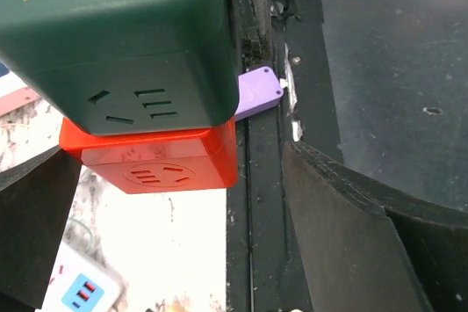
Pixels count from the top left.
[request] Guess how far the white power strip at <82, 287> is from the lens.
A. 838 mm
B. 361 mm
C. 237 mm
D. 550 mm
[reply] B
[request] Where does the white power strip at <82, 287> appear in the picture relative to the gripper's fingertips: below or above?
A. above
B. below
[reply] B
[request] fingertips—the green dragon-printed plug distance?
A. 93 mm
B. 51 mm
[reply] A
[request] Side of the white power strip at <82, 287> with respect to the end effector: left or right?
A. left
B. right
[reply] A
